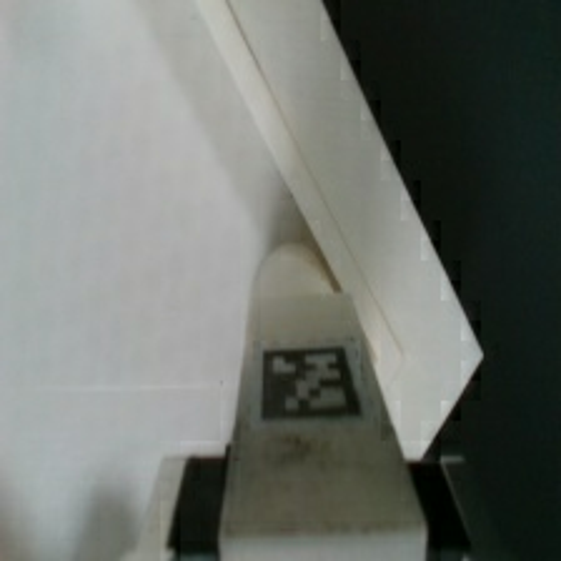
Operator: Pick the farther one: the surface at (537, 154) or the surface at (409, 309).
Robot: the surface at (537, 154)
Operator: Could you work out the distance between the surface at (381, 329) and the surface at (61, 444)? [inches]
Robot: 4.8 inches
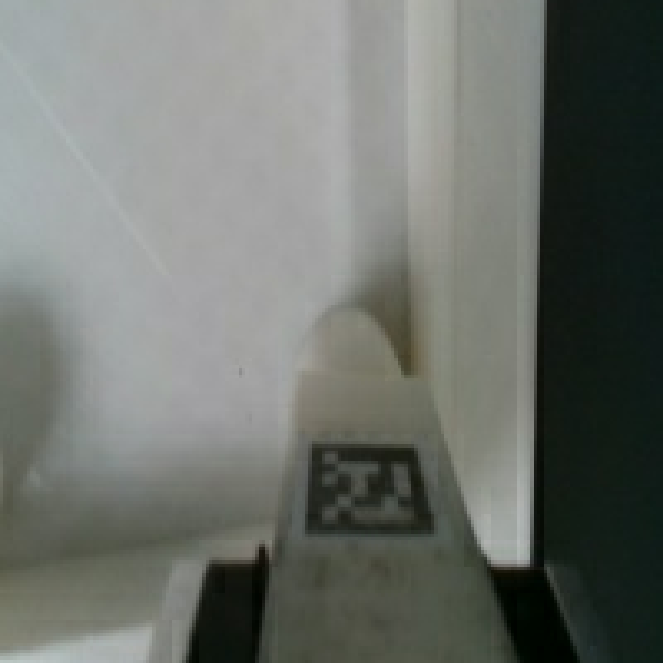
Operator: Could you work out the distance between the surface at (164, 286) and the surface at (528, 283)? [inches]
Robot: 3.7 inches
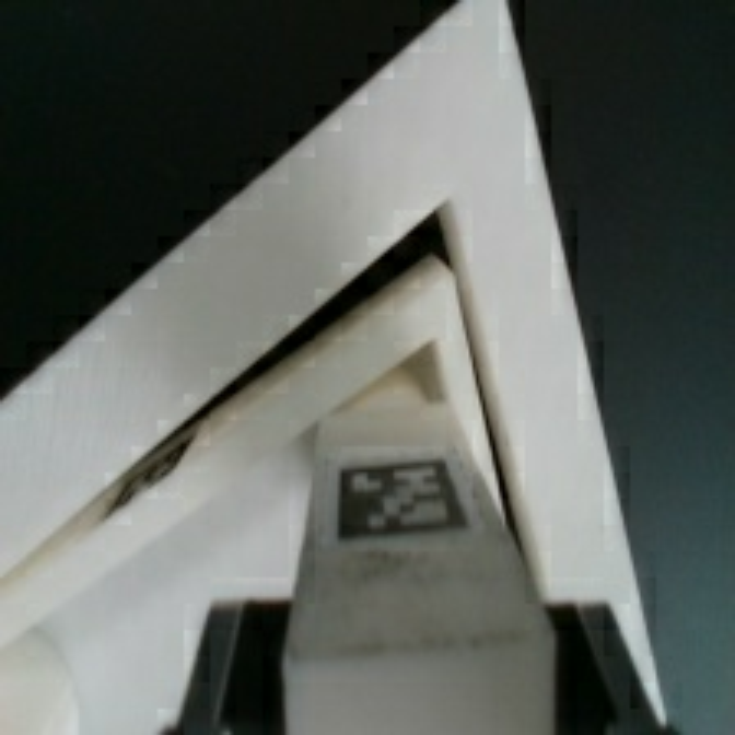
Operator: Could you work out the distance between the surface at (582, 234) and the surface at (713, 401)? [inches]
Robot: 1.9 inches
